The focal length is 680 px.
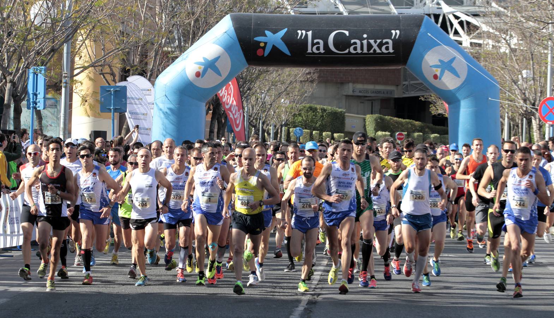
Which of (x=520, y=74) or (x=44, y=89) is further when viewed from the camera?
(x=520, y=74)

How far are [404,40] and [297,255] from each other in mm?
8292

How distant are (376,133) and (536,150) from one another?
42516mm

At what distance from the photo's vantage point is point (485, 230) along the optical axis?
10.8 meters

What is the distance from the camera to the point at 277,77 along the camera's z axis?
125 feet

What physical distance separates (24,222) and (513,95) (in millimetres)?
23286

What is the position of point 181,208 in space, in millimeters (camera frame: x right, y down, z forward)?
(-1260, 655, 9039)

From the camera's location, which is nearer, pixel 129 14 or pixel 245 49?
pixel 245 49

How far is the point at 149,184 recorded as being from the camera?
8.55 m

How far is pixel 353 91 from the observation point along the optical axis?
2496 inches

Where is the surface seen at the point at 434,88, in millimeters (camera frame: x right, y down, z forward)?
(3641, -1619, 15820)

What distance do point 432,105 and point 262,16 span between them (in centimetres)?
3905

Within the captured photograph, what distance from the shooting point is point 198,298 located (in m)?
7.71

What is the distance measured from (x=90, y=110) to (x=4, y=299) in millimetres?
20777

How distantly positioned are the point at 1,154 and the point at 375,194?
521cm

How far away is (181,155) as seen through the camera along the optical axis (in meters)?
9.45

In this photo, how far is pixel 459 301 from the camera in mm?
7789

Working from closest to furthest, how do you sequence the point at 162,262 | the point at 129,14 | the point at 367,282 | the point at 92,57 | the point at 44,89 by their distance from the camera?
1. the point at 367,282
2. the point at 162,262
3. the point at 44,89
4. the point at 129,14
5. the point at 92,57

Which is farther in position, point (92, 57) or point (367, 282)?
point (92, 57)

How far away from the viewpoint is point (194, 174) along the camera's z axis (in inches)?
350

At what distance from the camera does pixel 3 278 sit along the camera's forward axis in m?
8.80

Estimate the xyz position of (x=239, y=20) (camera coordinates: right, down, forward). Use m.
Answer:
(-0.85, -3.14, 15.54)

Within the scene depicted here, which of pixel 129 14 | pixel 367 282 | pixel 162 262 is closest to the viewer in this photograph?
pixel 367 282
